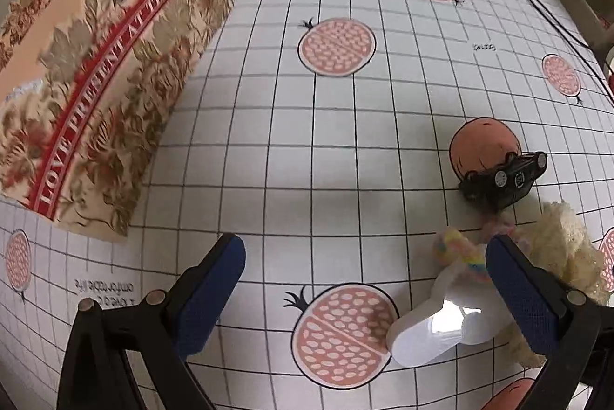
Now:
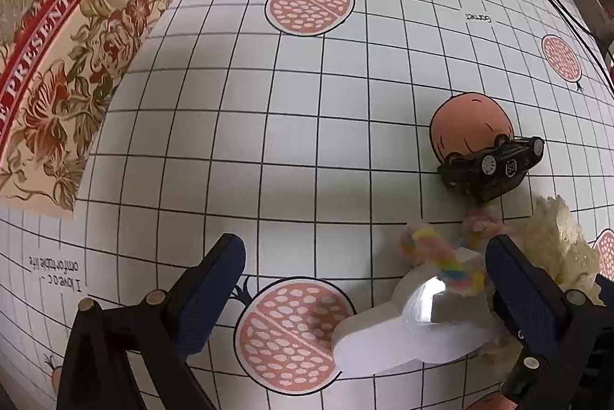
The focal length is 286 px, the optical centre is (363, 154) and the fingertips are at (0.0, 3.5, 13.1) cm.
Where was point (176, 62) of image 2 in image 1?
[222, 102]
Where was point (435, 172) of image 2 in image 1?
[457, 188]
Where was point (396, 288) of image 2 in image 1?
[433, 287]
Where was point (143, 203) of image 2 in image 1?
[201, 227]
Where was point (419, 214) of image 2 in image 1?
[445, 224]
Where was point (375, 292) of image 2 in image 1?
[413, 292]
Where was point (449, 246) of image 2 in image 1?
[474, 247]
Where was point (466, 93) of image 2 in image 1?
[478, 119]
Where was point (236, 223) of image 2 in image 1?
[290, 240]
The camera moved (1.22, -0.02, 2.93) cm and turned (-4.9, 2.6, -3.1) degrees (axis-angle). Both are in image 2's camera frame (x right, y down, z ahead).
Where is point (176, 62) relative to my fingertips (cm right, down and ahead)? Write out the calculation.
Same point in image 1: (222, 102)
Lens distortion: too large to triangulate
Depth by eye ≈ 14.7 cm
Right of the camera ≈ -11.9 cm
Down from the camera ≈ -5.9 cm
Offset = (right, down, depth) - fingertips = (-11.9, -5.9, 14.7) - (0.0, 3.5, 13.1) = (-11.9, -9.4, 1.6) cm
Would the fingertips close on that exact spot? no
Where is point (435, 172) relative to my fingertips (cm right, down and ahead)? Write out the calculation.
Same point in image 1: (457, 188)
Lens distortion: small
Without the rotation = (457, 188) rotated by (4.9, -2.6, 3.1) degrees = (441, 168)
Parallax in x = 441 - 435 = 6 px, too small to triangulate
Depth by eye ≈ 16.3 cm
Right of the camera = (x - centre x) × depth / focal length = (435 - 363) × 16.3 / 286 = 4.1 cm
Down from the camera = (y - centre y) × depth / focal length = (172 - 154) × 16.3 / 286 = 1.0 cm
Offset = (right, down, depth) - fingertips = (4.1, 1.0, 16.3) - (0.0, 3.5, 13.1) = (4.1, -2.5, 3.2) cm
Would the fingertips close on that exact spot? no
